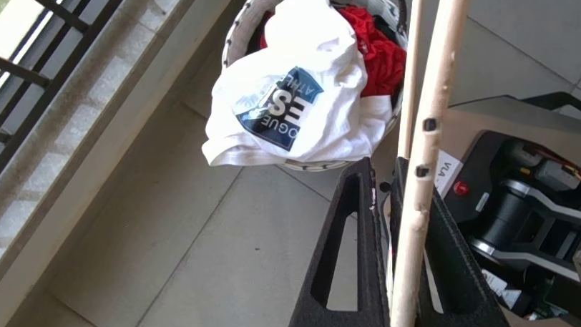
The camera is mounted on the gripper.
[request] Is the garment at (x=290, y=94) more remote from the camera than point (x=265, y=257)?
[reply] No
[request] What's the distance to point (x=378, y=38) from the camera position (centimetres)? Digits only.
[reply] 85.5
[request] What's the distance from my viewpoint to point (x=175, y=152) (centimetres)? Digits only.
[reply] 121.6
[request] Kindly provide the distance between the garment at (x=290, y=94) and point (x=277, y=309). I need it in centimetres. Digits only.
[reply] 60.9
[request] How far is point (x=277, y=309) from where the picture was taken (centimetres)? Digits only.
[reply] 116.3
[request] Where along the depth axis is point (x=215, y=271), counting from the camera (centimetres)? Digits only.
[reply] 118.5
[request] i need the depth for point (x=153, y=93)
I need it in centimetres. Digits only.
[reply] 111.5
[request] how about point (x=310, y=214), is it farther than 240 cm from the camera
[reply] No
